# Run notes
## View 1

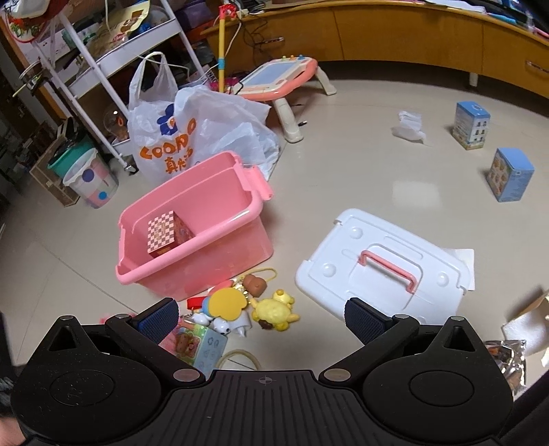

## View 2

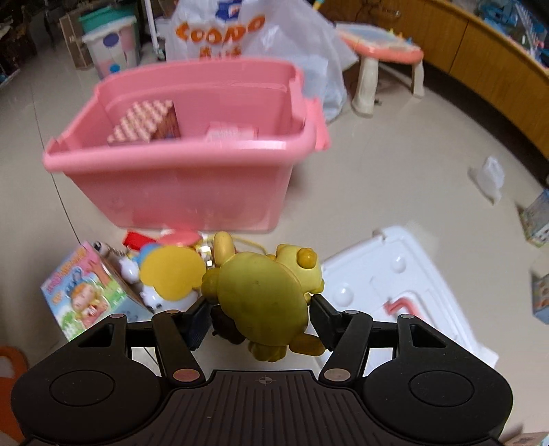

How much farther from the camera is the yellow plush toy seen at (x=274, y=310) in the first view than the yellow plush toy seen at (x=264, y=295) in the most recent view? 27 centimetres.
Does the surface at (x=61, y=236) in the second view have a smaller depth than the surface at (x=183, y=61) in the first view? Yep.
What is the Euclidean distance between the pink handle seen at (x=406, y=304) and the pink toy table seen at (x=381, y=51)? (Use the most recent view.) ~48 centimetres.
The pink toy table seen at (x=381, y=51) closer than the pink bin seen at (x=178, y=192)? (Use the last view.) Nope.
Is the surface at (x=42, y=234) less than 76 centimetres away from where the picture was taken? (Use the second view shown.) Yep.
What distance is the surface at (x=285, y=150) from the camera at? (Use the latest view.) ~18 centimetres.
